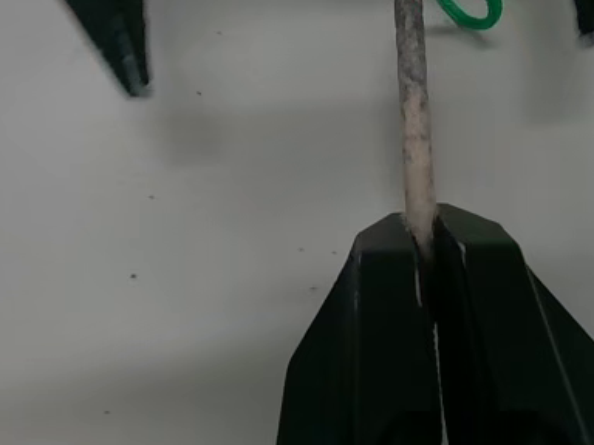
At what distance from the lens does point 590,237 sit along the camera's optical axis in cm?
11.2

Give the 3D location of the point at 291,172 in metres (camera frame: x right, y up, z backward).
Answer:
(-0.001, 0.010, -0.118)

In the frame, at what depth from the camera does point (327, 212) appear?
116 millimetres

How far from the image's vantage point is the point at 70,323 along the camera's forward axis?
0.114 m

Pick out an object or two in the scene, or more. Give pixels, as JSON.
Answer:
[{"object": "lace", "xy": [413, 112]}]

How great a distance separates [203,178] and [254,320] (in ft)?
0.096

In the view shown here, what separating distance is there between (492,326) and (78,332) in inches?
3.06

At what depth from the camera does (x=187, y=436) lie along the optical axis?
0.107 meters

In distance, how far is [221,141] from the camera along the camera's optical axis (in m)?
0.121

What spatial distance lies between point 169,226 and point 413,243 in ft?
0.173

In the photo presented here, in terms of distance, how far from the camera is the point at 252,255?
0.376 ft

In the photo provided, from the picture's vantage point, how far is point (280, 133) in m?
0.121

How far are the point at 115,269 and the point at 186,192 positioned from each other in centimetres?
1.9

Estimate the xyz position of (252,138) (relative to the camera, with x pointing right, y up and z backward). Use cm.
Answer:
(-0.9, 1.7, -12.1)

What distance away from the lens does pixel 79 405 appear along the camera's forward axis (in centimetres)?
11.0
